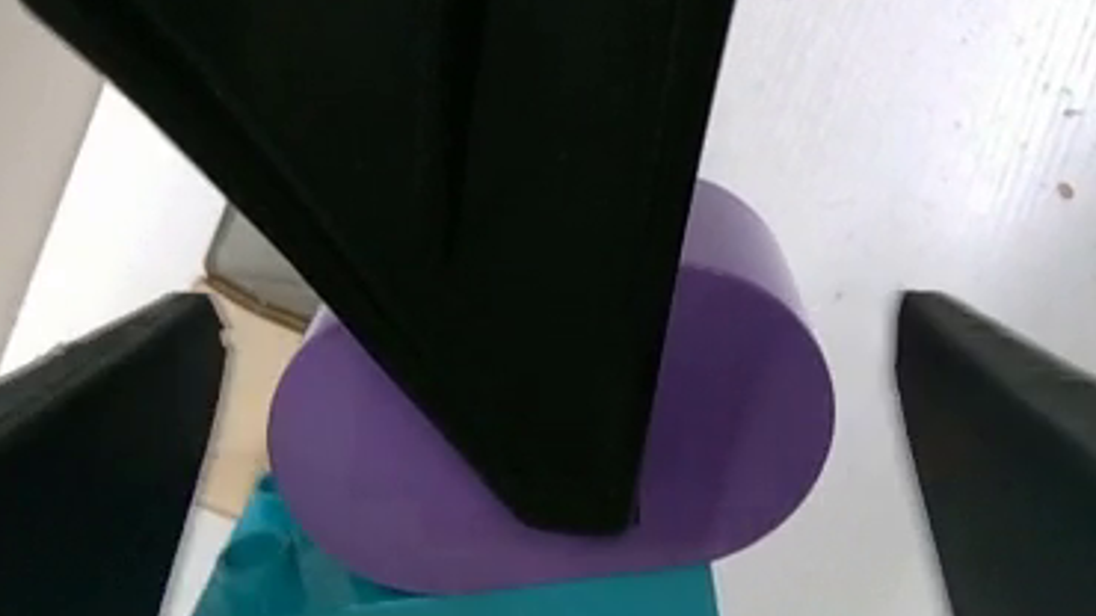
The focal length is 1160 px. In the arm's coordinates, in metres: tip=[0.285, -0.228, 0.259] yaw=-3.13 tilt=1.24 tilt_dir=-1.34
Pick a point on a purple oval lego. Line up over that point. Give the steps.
Purple oval lego: at (371, 484)
Where the gripper would land: (1017, 434)
Gap right in the picture ≈ -0.005 m
Gap up in the picture ≈ -0.022 m
Picture right, in the arm's axes = (cos(yaw), sin(yaw)) = (cos(-3.13), sin(-3.13)) = (-1.000, -0.012)
Picture up, in the arm's axes = (-sin(yaw), cos(yaw)) = (0.012, -1.000)
Move = gap right × picture right + gap up × picture up = -0.005 × (-1.000, -0.012) + (-0.022) × (0.012, -1.000) = (0.005, 0.022) m
New position = tip + move = (0.285, -0.228) + (0.005, 0.022) = (0.290, -0.206) m
Length of the move = √(0.005² + 0.022²) = 0.023 m
Lined up already (within 0.02 m)? 0.023 ≥ 0.02, so no
